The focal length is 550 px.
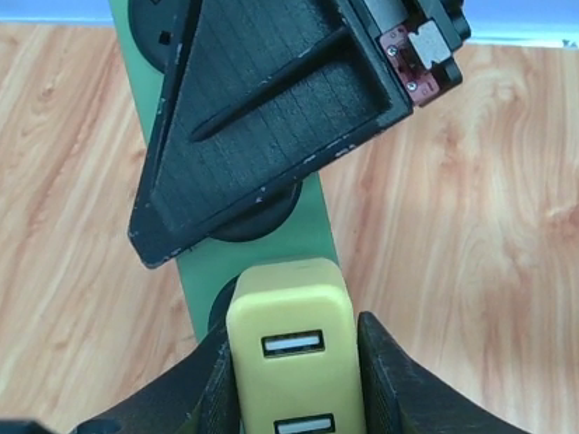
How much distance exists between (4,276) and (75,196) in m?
0.08

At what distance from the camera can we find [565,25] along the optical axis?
472 millimetres

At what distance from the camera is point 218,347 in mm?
118

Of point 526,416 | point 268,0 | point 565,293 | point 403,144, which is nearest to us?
point 268,0

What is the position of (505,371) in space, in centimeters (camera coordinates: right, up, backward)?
(12.8, -9.2, -31.5)

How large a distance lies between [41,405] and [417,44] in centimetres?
33.3

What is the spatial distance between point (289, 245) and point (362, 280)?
0.21m

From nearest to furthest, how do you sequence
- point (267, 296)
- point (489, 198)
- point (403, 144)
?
point (267, 296) < point (489, 198) < point (403, 144)

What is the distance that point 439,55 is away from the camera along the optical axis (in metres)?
0.12

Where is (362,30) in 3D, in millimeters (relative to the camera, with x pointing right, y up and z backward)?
(17, 42, -127)

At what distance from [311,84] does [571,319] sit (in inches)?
10.52

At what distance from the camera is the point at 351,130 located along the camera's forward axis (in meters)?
0.14

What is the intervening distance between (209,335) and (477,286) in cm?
25.7

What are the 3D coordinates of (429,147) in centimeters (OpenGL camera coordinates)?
(10.3, 5.1, -40.5)

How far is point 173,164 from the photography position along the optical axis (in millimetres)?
145

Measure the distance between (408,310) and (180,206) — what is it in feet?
0.76

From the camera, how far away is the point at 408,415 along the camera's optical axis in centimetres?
8.1

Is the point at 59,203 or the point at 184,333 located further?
the point at 59,203

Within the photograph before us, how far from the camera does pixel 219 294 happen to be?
0.514ft

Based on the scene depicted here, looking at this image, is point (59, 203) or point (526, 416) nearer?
point (526, 416)

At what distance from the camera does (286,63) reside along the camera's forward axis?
13.8cm

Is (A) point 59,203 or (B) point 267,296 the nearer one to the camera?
(B) point 267,296

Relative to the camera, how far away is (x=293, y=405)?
11.4 cm
